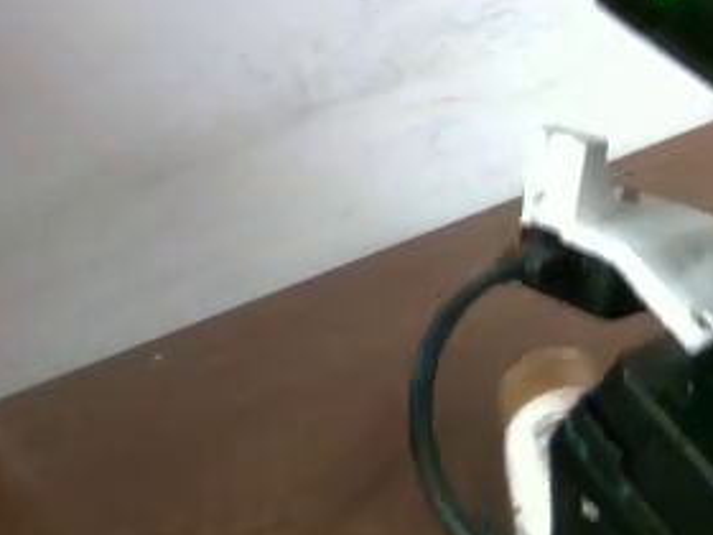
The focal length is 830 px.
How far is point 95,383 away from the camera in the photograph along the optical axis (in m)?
0.70

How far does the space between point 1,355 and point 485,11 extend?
19.64 inches

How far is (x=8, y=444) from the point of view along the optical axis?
67.9 cm

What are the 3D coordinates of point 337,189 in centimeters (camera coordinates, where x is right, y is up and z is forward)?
(-1.2, 5.8, 63.7)

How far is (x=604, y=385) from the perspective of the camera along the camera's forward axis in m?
0.19

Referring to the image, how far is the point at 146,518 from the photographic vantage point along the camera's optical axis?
485 mm

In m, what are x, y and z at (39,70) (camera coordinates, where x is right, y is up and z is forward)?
(-0.218, 0.137, 0.626)

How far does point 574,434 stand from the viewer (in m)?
0.20

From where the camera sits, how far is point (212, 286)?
692 mm

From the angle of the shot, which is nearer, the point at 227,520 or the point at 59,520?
the point at 227,520

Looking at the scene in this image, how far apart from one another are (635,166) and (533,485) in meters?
0.35

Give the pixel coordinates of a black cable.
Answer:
[426,426]

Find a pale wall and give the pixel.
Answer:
(128, 82)

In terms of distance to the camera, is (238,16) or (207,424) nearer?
(207,424)

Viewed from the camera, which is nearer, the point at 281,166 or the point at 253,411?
the point at 253,411

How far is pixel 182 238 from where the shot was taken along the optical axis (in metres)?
0.68

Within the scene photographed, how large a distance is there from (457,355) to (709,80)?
31.5 cm

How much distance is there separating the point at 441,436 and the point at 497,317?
0.10m

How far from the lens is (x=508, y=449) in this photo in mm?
306
